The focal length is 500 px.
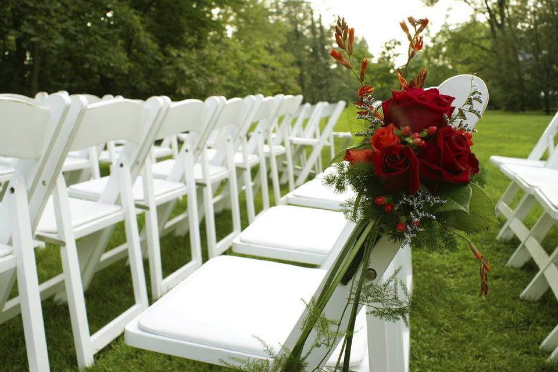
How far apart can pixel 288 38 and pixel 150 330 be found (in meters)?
30.5

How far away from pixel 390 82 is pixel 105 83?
656 centimetres

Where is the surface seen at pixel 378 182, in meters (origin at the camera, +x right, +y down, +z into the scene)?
(0.16, -0.01, 0.82)

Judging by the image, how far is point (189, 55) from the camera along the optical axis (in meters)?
10.3

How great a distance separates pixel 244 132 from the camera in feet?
12.7

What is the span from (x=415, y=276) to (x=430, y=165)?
103 inches

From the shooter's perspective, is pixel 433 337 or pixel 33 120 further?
pixel 433 337

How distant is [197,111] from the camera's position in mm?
2971

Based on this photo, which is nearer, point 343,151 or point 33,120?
point 343,151

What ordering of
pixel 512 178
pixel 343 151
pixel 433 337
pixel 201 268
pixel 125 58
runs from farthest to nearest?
pixel 125 58, pixel 512 178, pixel 433 337, pixel 201 268, pixel 343 151

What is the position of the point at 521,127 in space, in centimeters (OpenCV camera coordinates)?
(720, -175, 1479)

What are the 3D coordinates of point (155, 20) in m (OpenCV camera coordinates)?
(-2.79, -3.74, 11.22)

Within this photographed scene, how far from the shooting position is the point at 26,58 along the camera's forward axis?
8680mm

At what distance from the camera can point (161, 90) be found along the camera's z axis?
10.9 metres

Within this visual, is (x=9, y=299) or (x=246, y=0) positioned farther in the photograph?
(x=246, y=0)

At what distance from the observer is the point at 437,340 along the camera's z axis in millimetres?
2430

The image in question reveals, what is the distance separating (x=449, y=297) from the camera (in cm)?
89

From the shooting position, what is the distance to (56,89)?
31.9ft

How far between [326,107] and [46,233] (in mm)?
4883

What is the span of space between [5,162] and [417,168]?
3.56 meters

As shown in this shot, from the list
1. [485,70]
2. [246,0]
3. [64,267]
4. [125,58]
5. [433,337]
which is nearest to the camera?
[64,267]

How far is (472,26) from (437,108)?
3207 cm

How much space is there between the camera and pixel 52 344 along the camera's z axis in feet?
7.73
